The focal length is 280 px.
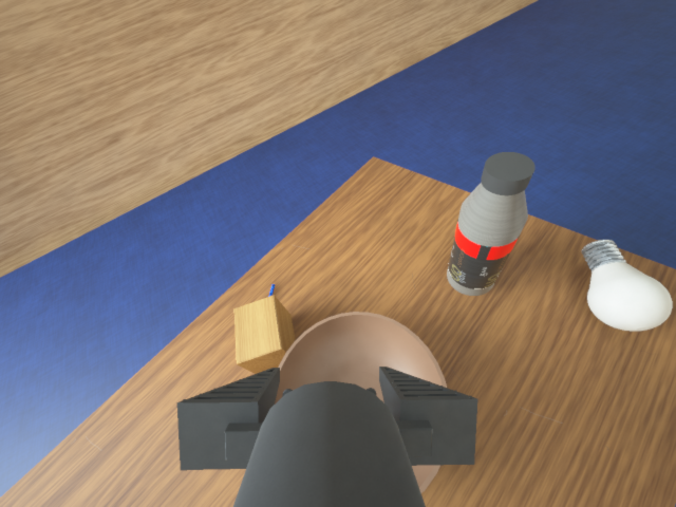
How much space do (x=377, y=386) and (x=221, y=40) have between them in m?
0.536

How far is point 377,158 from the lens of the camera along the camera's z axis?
45.4 cm

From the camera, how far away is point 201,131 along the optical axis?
507 millimetres

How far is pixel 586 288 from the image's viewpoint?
0.277 m

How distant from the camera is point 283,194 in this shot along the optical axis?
45.1cm

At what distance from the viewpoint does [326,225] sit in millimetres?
394

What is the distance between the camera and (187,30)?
1.350 ft

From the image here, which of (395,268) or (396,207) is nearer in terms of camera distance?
(395,268)

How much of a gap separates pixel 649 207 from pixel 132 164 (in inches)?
28.73

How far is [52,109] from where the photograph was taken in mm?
394

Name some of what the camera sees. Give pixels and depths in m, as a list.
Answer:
- bottle (490, 223): 0.210 m
- block (262, 334): 0.261 m
- bulb (623, 290): 0.226 m

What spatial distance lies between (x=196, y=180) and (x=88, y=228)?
217mm

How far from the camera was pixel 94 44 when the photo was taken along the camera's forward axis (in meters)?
0.375

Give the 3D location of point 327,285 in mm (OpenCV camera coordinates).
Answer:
(-12, 39, 338)

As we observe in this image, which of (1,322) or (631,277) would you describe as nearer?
(631,277)

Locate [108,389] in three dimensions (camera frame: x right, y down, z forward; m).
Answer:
(-0.261, 0.154, 0.319)

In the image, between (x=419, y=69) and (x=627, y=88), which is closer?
(x=627, y=88)

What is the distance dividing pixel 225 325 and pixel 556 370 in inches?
13.23
